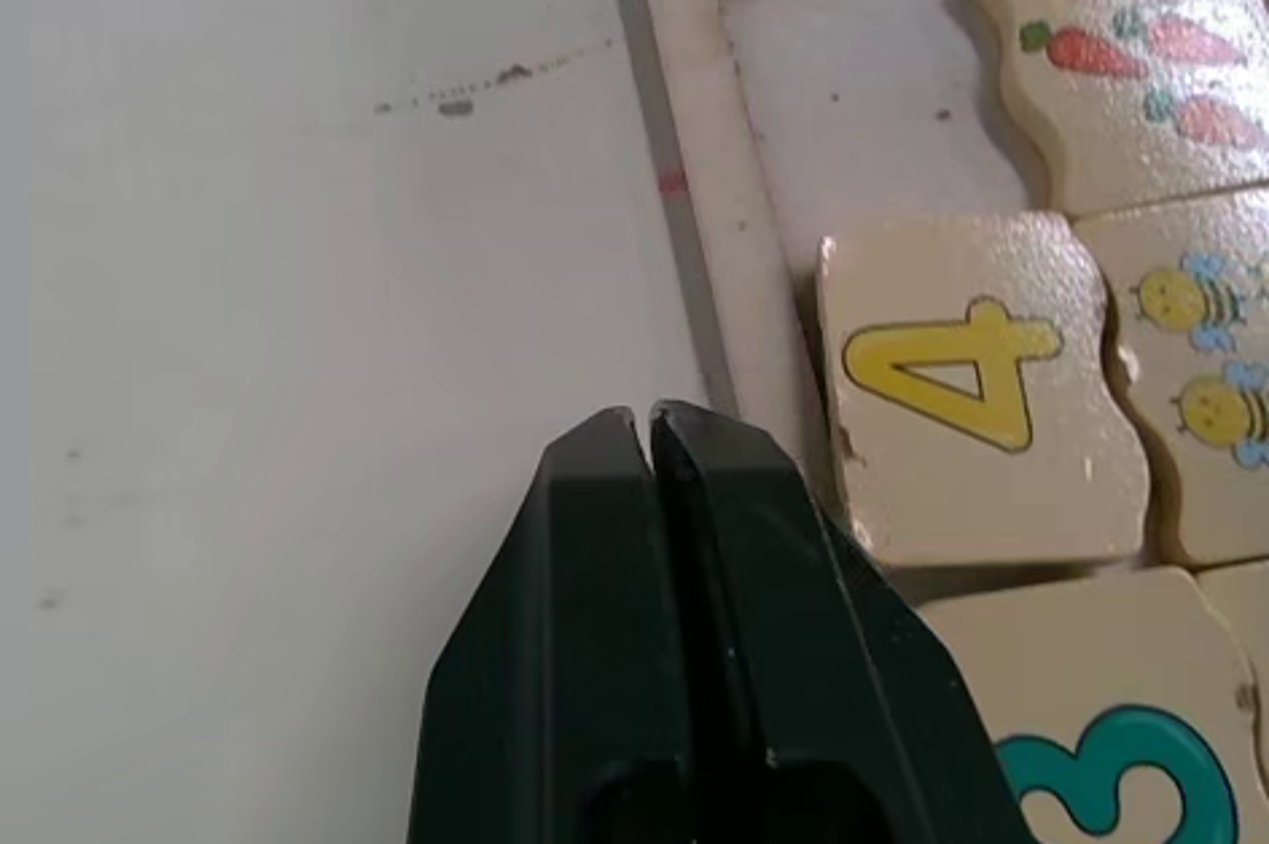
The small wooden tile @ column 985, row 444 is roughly 2.6 centimeters across.
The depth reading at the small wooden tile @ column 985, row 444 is 10.2 centimeters.
